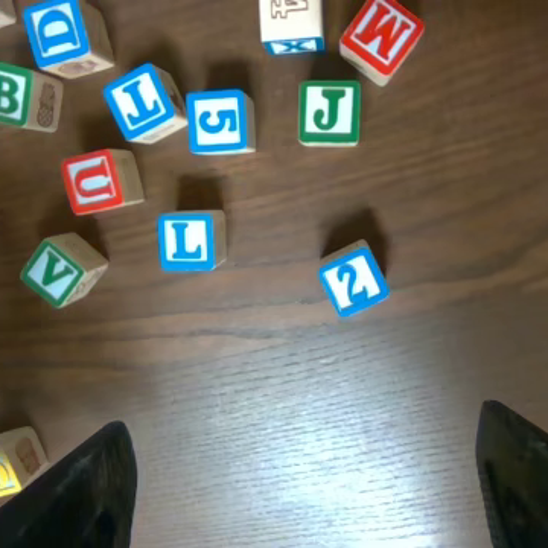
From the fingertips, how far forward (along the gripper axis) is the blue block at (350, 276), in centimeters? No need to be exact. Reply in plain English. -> The forward offset of the blue block at (350, 276) from the gripper's fingertips along the gripper's axis is 16 cm.
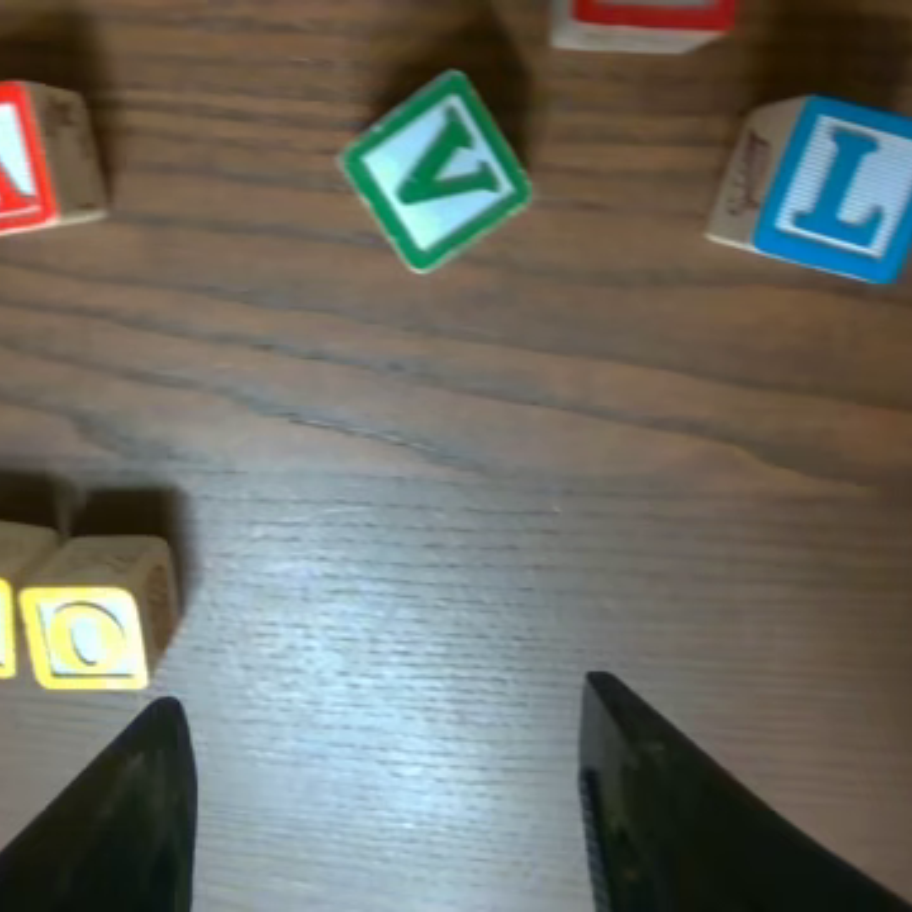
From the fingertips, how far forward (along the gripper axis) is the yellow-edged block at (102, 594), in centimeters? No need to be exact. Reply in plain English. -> The forward offset of the yellow-edged block at (102, 594) from the gripper's fingertips along the gripper's axis is 10 cm.
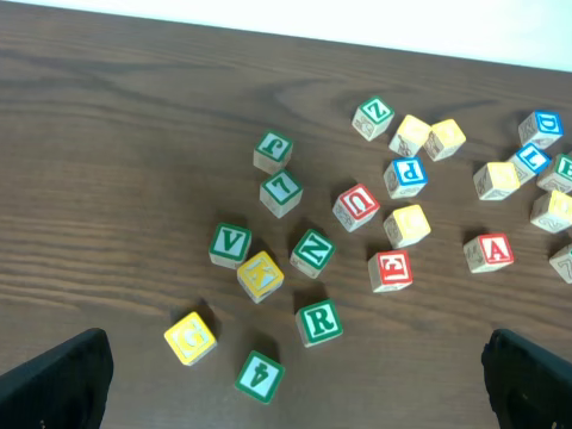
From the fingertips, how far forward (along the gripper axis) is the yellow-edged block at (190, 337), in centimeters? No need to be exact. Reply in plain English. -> The forward offset of the yellow-edged block at (190, 337) from the gripper's fingertips along the gripper's axis is 16 cm.
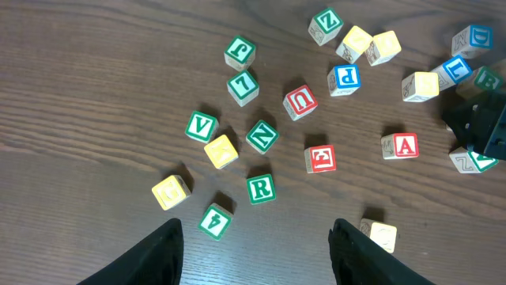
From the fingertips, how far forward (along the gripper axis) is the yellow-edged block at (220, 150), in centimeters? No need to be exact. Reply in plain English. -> The forward offset of the yellow-edged block at (220, 150) from the gripper's fingertips along the gripper's axis is 20 cm.
